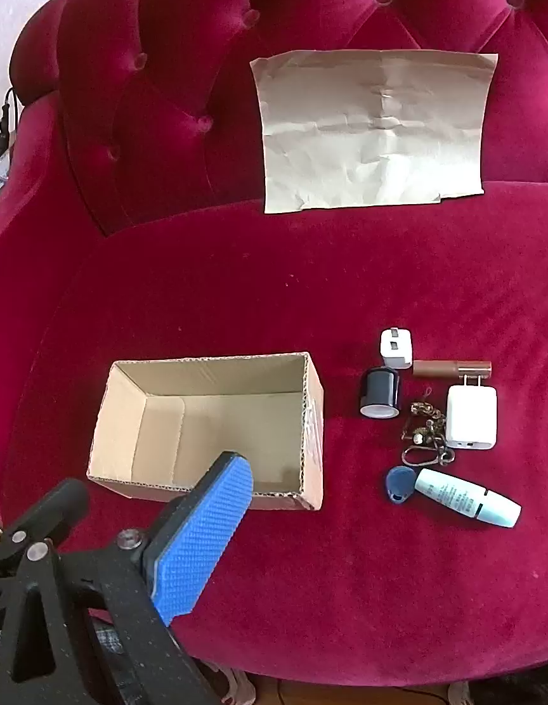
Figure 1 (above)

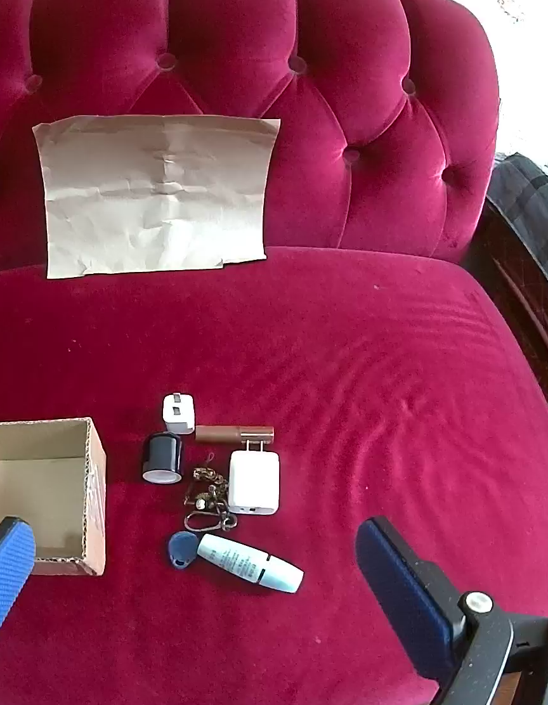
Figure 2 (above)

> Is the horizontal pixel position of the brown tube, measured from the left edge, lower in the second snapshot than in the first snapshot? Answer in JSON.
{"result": "yes"}
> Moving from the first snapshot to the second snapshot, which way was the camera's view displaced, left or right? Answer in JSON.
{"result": "right"}
